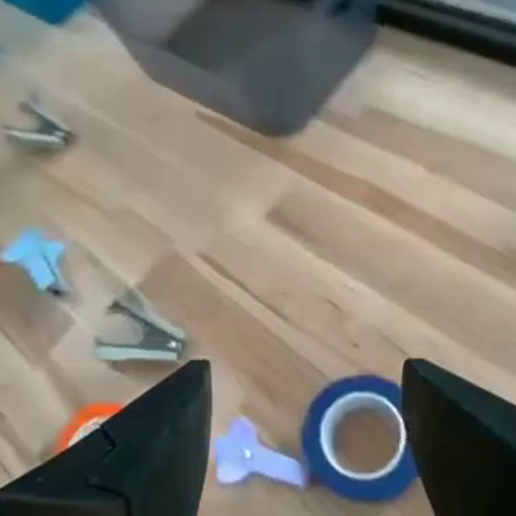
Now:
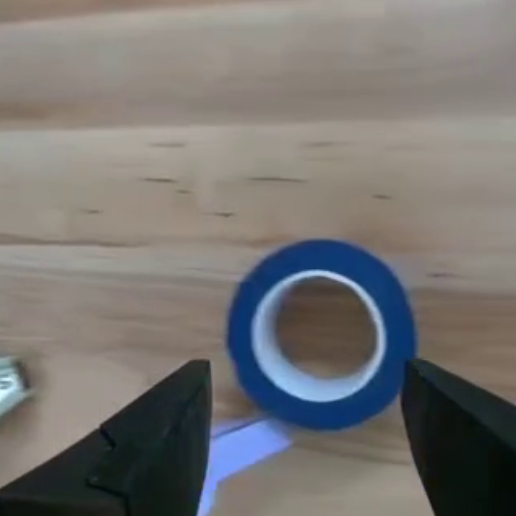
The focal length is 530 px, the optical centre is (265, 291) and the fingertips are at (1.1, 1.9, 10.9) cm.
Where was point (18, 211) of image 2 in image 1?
[247, 268]
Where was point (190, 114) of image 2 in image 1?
[374, 284]
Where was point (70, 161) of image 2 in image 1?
[293, 263]
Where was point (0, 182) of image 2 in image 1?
[250, 249]
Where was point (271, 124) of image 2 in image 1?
[414, 316]
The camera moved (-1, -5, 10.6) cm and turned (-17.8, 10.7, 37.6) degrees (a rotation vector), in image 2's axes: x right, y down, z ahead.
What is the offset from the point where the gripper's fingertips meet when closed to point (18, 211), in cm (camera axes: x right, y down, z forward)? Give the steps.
In image 1: (247, 268)
Lens distortion: small
With the camera's turn undone = (247, 268) rotated by (17.8, -10.7, -37.6) degrees = (82, 156)
Shift in x = 82 - 18 = 64 px
Pixels from centre = 82 - 265 = -183 px
Depth = (focal length * move right - pixels from centre * move ahead) / shift = (530 * (-1) - (-183) * 10.6) / 64 = (-530 - (-1939.8)) / 64 = 1409.8 / 64 = 22.0 cm
Right of the camera = (x - centre x) * depth / focal length = (18 - 265) * 22.0 / 530 = -10.3 cm
Down from the camera = (y - centre y) * depth / focal length = (211 - 291) * 22.0 / 530 = -3.3 cm
From the fingertips = (right, down, depth) - fingertips = (-10.3, -3.3, 22.0) - (1.1, 1.9, 10.9) = (-11.4, -5.2, 11.1) cm
Would closing now pinch that exact spot? no
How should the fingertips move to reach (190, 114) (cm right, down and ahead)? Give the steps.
In image 1: (374, 284)
Lens distortion: small
With the camera's turn undone = (374, 284) rotated by (17.8, -10.7, -37.6) degrees = (201, 88)
Shift in y = 88 - 114 = -26 px
Pixels from centre = 88 - 291 = -203 px
Depth = (focal length * move down - pixels from centre * move ahead) / shift = (530 * (-5) - (-203) * 10.6) / (-26) = (-2650 - (-2151.8)) / (-26) = -498.2 / (-26) = 19.2 cm
Right of the camera = (x - centre x) * depth / focal length = (190 - 265) * 19.2 / 530 = -2.7 cm
Down from the camera = (y - centre y) * depth / focal length = (114 - 291) * 19.2 / 530 = -6.4 cm
From the fingertips = (right, down, depth) - fingertips = (-2.7, -6.4, 19.2) - (1.1, 1.9, 10.9) = (-3.8, -8.3, 8.3) cm
Would closing now pinch that exact spot? no
